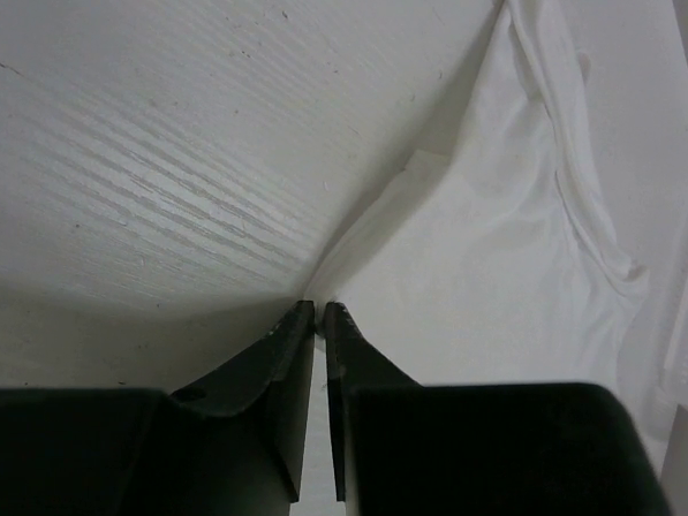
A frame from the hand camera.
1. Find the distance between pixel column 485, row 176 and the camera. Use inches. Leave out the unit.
8.2
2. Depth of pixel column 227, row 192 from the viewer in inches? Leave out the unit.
5.0
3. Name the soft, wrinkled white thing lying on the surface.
A piece of white fabric
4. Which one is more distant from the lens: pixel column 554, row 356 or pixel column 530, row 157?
pixel column 554, row 356
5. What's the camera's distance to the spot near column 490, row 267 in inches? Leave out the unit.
9.1
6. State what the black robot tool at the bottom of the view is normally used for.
Grasping and holding objects
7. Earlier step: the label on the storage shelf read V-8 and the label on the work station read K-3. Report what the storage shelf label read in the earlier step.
The storage shelf label read V-8.
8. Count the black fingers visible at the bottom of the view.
Two
